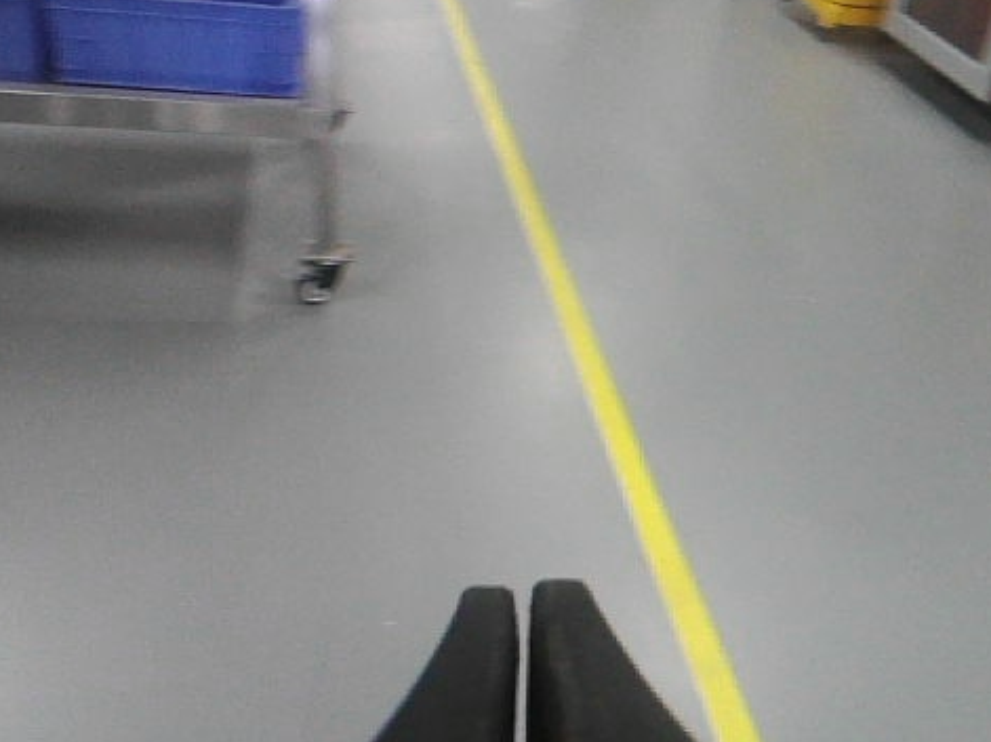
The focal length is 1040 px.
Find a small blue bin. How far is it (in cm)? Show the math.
Pixel: (139, 13)
Opposite edges: (46, 8), (304, 25)
Size in the image = sqrt((304 - 46)^2 + (25 - 8)^2) = 259 px
Real size ≈ 42.1 cm
Distance = focal length * real size / size in the image = 1040 * 42.1 / 259 = 169.1 cm
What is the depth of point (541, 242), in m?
2.33
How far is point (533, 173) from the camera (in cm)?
263.1
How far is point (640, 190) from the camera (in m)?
2.61
